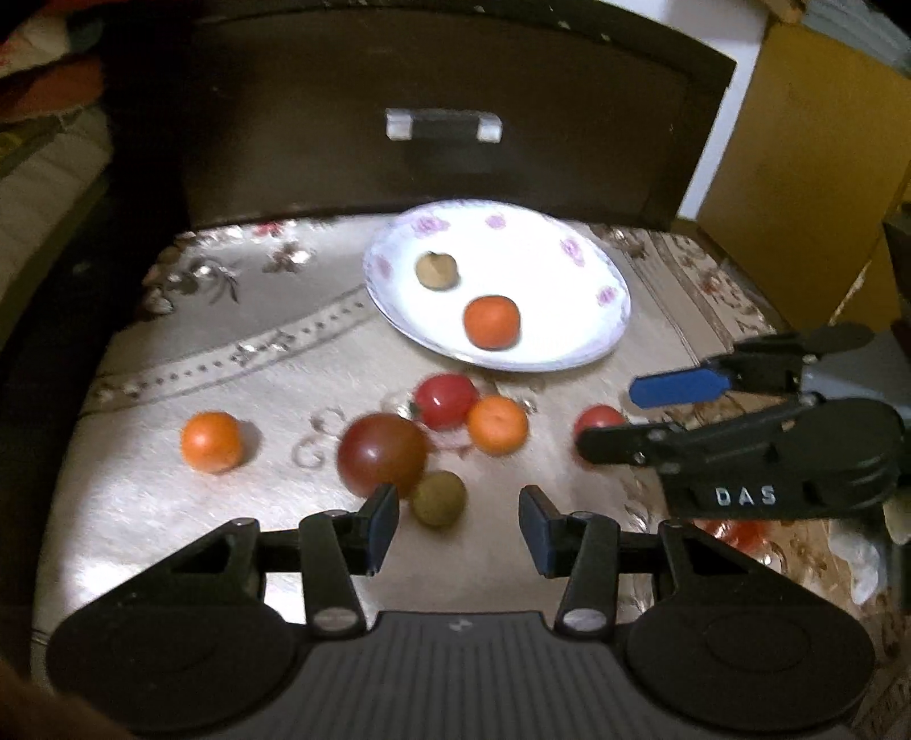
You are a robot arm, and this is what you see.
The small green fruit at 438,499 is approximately 2.5cm in width.
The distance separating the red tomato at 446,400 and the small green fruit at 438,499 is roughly 5.3cm.
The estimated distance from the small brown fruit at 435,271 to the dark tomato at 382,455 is 14.2cm.
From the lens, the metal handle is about 27.6cm away.
